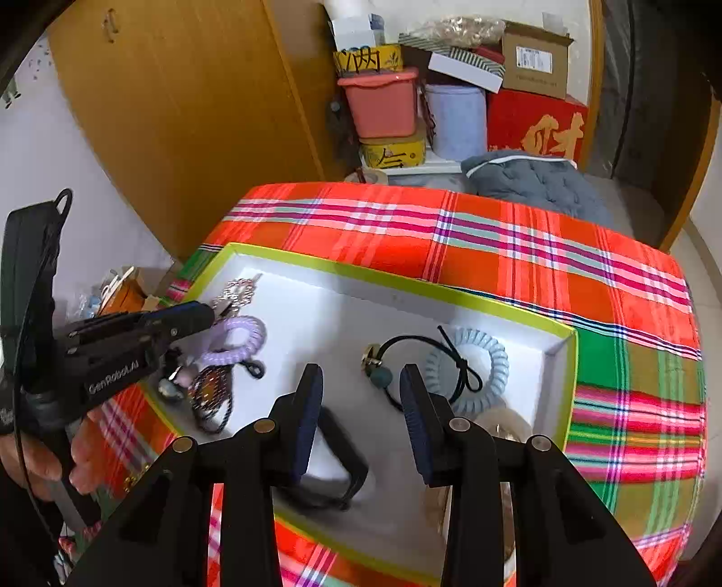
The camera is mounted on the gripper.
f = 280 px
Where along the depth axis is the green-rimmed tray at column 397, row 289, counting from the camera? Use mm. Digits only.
177
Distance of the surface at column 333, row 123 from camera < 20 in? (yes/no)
no
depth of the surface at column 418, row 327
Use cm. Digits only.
18.1
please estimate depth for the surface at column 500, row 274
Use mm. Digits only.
194
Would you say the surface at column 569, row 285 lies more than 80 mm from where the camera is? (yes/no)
yes
